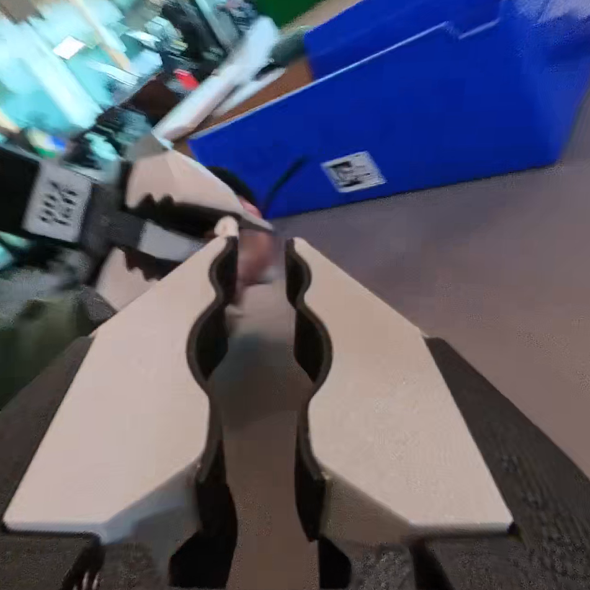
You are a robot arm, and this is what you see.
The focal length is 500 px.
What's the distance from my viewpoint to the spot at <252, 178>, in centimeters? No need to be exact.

About 43 centimeters

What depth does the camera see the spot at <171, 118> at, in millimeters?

About 666 millimeters

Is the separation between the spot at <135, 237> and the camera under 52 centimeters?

Yes

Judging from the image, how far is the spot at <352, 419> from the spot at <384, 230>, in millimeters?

About 279 millimeters

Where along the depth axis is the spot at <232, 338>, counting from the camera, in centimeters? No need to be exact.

About 35 centimeters

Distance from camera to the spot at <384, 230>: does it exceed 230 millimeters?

Yes

